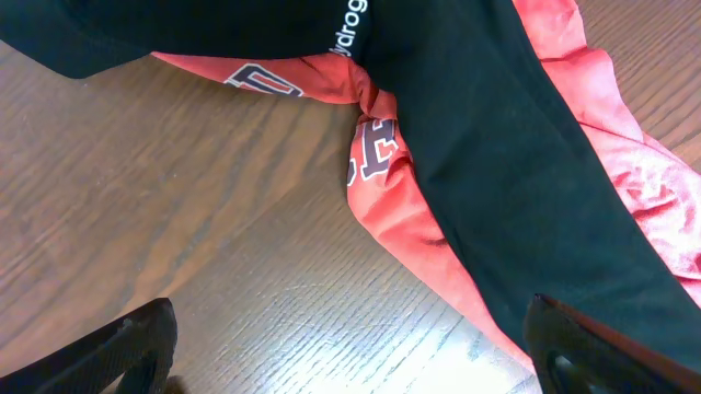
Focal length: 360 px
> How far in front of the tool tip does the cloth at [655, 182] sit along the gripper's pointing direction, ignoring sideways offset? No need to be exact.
161 mm
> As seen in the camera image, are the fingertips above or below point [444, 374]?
Above
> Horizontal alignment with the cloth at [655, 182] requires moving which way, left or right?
Right
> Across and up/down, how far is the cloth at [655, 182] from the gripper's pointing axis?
217 mm to the right and 24 mm down
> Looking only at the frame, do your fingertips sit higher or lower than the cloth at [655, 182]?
Lower
